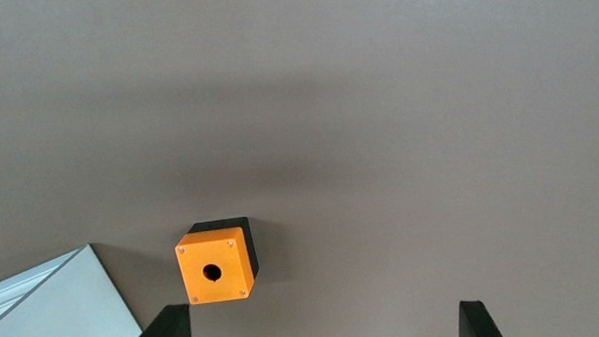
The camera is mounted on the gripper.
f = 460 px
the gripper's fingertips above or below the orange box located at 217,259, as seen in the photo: below
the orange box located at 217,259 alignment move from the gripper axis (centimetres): 14.3 to the left / 11.4 down
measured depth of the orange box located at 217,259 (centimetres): 51.8
